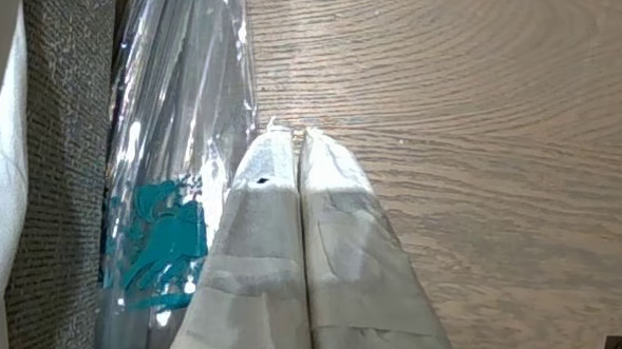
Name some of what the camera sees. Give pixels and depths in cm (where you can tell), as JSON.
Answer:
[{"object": "rough grey sofa", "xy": [59, 111], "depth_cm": 34.7}, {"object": "long shiny clear plastic bag", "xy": [182, 111]}]

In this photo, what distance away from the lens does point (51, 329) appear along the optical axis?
349 mm

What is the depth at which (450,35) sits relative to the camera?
2.115 ft

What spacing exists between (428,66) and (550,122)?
121 millimetres

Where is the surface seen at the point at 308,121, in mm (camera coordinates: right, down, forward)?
(-4, -47, 617)

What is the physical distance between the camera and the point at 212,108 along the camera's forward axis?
1.928 ft

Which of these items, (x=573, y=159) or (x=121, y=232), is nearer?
(x=121, y=232)

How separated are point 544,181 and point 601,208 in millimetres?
56

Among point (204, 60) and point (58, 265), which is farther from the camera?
point (204, 60)

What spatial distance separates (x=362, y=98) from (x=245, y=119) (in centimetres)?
11.2

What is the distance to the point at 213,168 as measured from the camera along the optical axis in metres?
0.555

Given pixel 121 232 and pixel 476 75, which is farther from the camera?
pixel 476 75

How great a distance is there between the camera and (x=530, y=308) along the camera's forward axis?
635mm

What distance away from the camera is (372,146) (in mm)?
631

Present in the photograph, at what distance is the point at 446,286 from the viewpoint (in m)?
0.629

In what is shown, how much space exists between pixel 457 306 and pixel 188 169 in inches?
10.79

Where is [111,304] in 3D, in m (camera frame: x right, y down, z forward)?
(-0.152, 0.099, 0.503)

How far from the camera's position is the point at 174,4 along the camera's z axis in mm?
598
